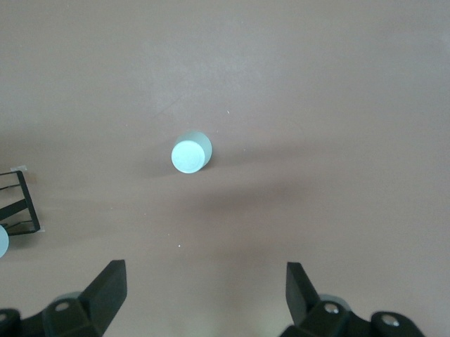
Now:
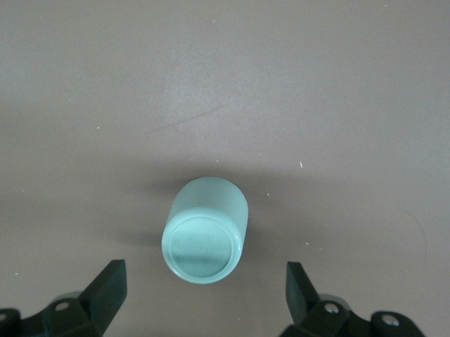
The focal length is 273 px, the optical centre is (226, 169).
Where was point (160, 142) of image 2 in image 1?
[158, 122]
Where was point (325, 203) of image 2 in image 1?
[246, 126]
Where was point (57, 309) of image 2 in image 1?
on the gripper
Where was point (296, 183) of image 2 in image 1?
[229, 121]
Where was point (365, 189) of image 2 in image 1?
[263, 113]
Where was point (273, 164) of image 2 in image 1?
[215, 115]
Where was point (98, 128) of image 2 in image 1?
[127, 125]
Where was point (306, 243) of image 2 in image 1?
[244, 148]
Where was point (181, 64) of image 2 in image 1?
[155, 82]
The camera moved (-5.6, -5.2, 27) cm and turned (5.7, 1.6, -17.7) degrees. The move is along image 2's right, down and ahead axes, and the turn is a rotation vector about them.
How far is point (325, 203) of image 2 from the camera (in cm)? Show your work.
In image 1: (246, 126)
Lens distortion: small
Corrected for the turn = (246, 126) rotated by (-5.7, -1.6, 17.7) degrees = (246, 160)
Shift in x = 246 - 325 = -79 px
Pixels from centre = 246 - 226 = 20 px
Depth = (focal length · move right - pixels from centre · move ahead) / shift = (273 · (-5.6) - 20 · 27) / (-79) = (-1528.8 - 540) / (-79) = -2068.8 / (-79) = 26.2 cm
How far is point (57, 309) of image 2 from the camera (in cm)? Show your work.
In image 1: it moves with the camera, so can't triangulate
Depth ≈ 10.3 cm
